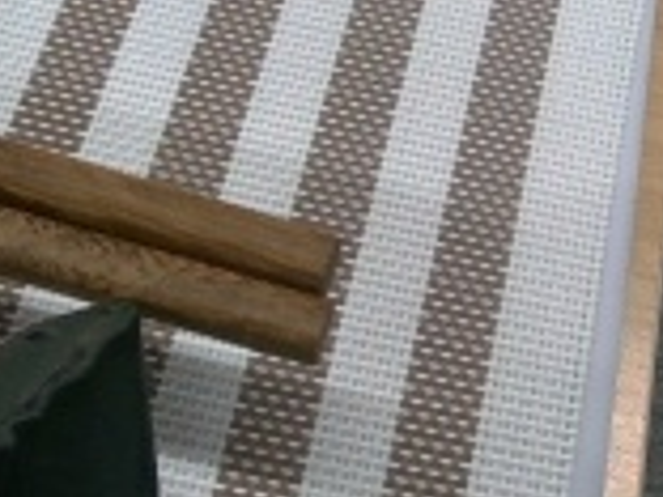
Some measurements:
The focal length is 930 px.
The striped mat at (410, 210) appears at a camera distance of 0.14 m.
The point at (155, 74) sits 0.15 m from the camera.
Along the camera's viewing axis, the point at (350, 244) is 0.14 m out.
